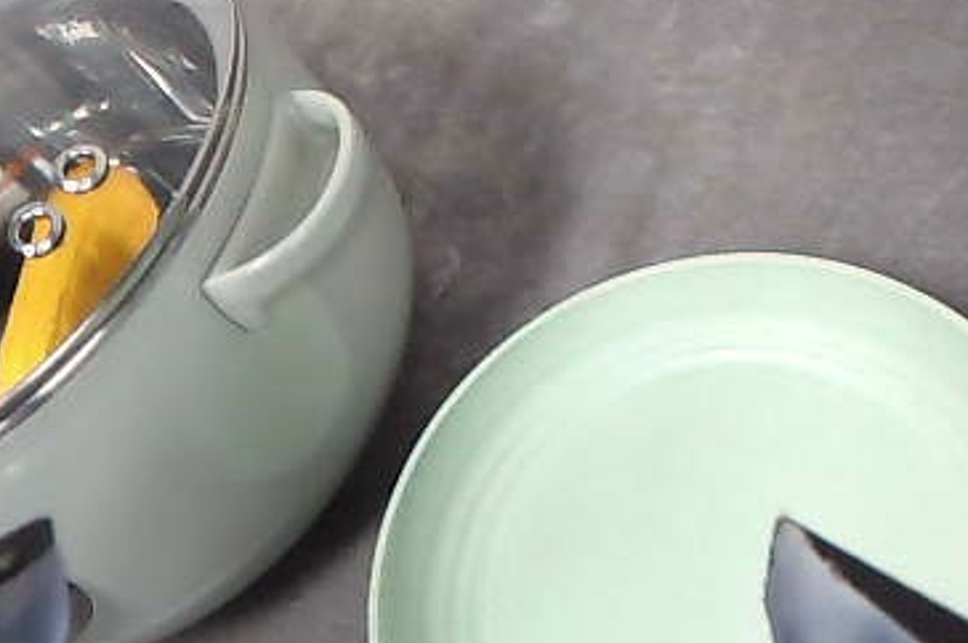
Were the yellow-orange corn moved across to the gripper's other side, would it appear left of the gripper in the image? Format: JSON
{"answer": "no"}
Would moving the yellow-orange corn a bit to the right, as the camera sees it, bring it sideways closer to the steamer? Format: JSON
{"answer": "yes"}
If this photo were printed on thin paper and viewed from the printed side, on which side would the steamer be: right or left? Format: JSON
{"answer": "left"}
